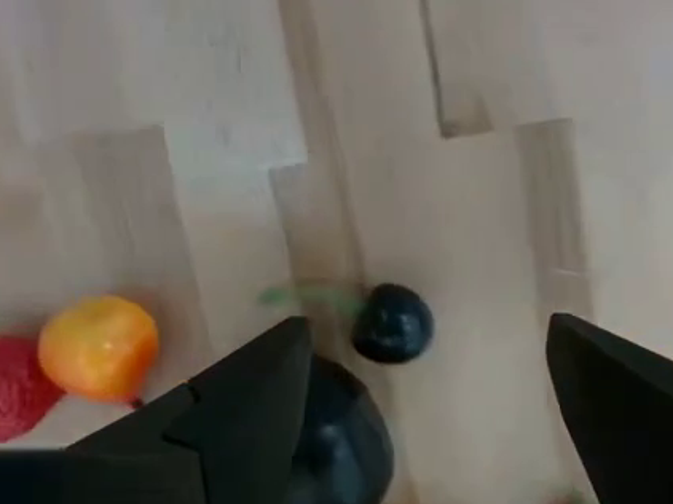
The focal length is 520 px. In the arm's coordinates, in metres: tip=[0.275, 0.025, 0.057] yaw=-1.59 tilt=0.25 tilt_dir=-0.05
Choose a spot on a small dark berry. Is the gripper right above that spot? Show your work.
Small dark berry: pixel (391, 322)
Spot straight below the gripper: (423, 299)
Error right in the picture ≈ -0.010 m
Error up in the picture ≈ -0.006 m
Picture right, in the arm's axes = (cos(yaw), sin(yaw)) = (cos(-1.59), sin(-1.59)) = (-0.019, -1.000)
Picture up, in the arm's axes = (-sin(yaw), cos(yaw)) = (1.000, -0.019)
Move = error right × picture right + error up × picture up = -0.010 × (-0.019, -1.000) + (-0.006) × (1.000, -0.019) = (-0.006, 0.010) m
Target = tip + move = (0.275, 0.025) + (-0.006, 0.010) = (0.269, 0.035) m
Distance to move = √((-0.006)² + 0.010²) = 0.012 m
Lined up (within 0.02 m)? 0.012 < 0.02, so yes
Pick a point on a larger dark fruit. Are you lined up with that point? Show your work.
Larger dark fruit: pixel (338, 452)
Spot straight below the gripper: (423, 299)
Error right in the picture ≈ -0.024 m
Error up in the picture ≈ -0.040 m
Picture right, in the arm's axes = (cos(yaw), sin(yaw)) = (cos(-1.59), sin(-1.59)) = (-0.019, -1.000)
Picture up, in the arm's axes = (-sin(yaw), cos(yaw)) = (1.000, -0.019)
Move = error right × picture right + error up × picture up = -0.024 × (-0.019, -1.000) + (-0.040) × (1.000, -0.019) = (-0.040, 0.025) m
Target = tip + move = (0.275, 0.025) + (-0.040, 0.025) = (0.235, 0.050) m
Distance to move = √((-0.040)² + 0.025²) = 0.047 m
Lined up (within 0.02 m)? 0.047 ≥ 0.02, so no
